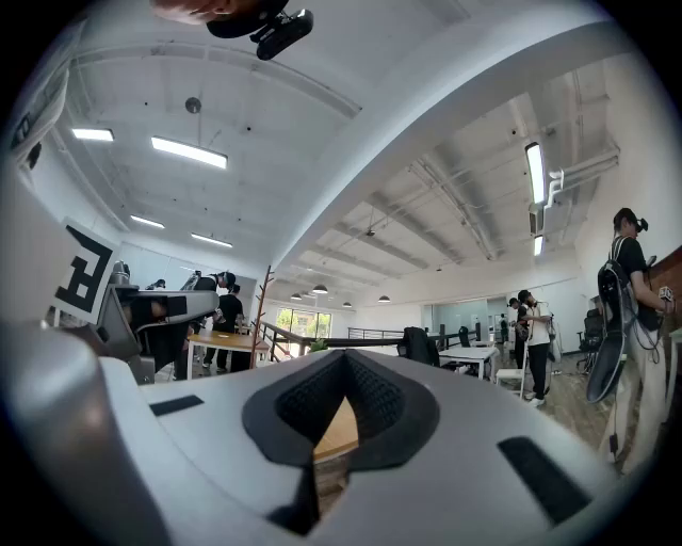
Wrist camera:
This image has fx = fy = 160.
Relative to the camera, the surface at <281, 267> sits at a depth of 3194 mm.
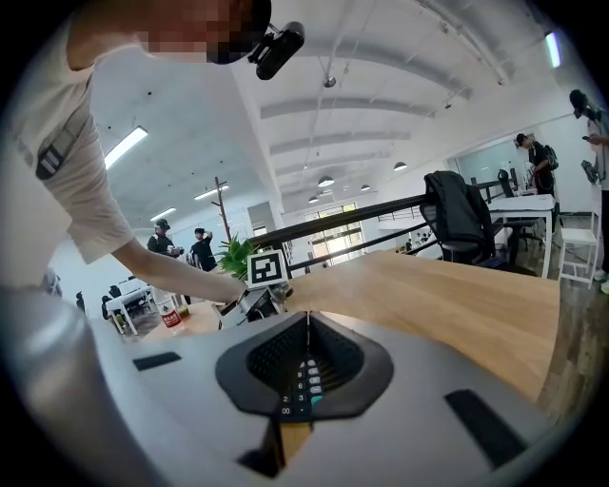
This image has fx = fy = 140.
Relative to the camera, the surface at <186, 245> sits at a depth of 5241 mm.
